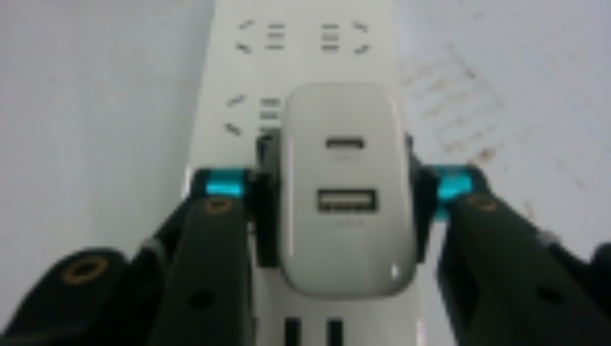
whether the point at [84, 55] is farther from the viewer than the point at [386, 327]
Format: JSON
{"result": true}
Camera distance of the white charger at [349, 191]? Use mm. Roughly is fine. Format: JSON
{"result_mm": 81}
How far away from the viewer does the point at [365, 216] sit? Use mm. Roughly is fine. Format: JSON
{"result_mm": 78}
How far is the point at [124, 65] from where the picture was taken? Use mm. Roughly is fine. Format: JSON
{"result_mm": 174}
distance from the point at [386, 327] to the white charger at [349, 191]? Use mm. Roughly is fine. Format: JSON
{"result_mm": 52}
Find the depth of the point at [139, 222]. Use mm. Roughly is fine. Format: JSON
{"result_mm": 143}
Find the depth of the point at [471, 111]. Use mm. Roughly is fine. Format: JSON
{"result_mm": 164}
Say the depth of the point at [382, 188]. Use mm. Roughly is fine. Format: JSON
{"result_mm": 81}
